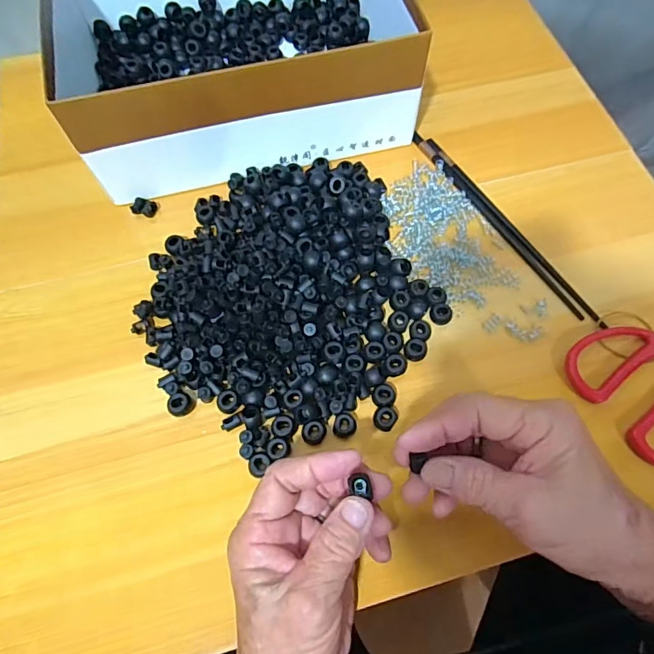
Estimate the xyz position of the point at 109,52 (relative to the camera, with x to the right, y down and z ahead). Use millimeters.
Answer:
(-219, -278, 477)

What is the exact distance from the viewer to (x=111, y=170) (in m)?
0.396

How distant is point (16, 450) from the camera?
34.4 cm

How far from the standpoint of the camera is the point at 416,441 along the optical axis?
0.858ft

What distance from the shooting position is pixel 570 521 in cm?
22.2

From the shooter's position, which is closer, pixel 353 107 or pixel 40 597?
pixel 40 597

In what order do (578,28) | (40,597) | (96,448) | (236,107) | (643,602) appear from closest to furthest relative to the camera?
1. (643,602)
2. (40,597)
3. (96,448)
4. (236,107)
5. (578,28)

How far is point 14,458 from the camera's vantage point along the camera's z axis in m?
0.341

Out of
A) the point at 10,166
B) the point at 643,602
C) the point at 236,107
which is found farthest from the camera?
the point at 10,166

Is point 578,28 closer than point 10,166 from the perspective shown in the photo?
No

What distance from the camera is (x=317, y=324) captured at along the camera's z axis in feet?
1.147

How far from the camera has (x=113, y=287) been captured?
39.8 centimetres

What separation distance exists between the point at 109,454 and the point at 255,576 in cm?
16.3

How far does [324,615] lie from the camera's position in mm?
228

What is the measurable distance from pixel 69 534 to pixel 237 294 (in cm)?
20.3

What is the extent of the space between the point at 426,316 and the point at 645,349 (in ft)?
0.564

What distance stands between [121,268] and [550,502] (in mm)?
361

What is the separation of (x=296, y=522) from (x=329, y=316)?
14.6 cm

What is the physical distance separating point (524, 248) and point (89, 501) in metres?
0.395

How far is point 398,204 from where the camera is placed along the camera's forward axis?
415mm

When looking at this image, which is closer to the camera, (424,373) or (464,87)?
(424,373)

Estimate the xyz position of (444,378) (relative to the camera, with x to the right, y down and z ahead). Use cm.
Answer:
(9.2, 4.0, 35.8)

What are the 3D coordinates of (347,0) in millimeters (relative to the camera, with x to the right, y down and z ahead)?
(22, -350, 498)
